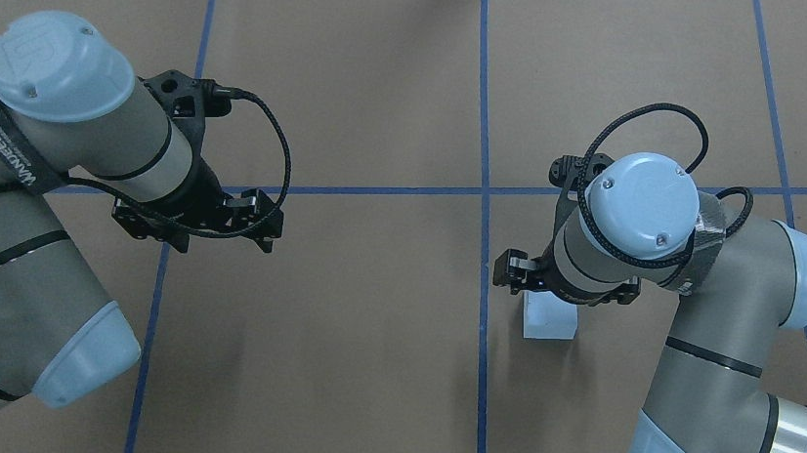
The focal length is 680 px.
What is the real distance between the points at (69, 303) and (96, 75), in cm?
15.6
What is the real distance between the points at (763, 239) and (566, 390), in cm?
36.5
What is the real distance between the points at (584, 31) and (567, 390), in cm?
52.3
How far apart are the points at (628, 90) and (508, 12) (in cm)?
21.6
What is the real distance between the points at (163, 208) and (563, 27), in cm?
63.4
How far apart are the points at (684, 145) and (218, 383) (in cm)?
66.8
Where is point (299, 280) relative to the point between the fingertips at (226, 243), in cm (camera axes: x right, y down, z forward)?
4.7, 4.2, 11.0
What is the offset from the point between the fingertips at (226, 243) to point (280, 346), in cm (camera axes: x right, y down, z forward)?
3.4, 12.0, 8.0
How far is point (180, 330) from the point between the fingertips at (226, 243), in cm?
15.9
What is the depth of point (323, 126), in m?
0.933
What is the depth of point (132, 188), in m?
0.546
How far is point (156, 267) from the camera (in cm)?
85.5
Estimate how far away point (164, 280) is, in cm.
85.3
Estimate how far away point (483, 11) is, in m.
1.004
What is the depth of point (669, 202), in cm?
47.8
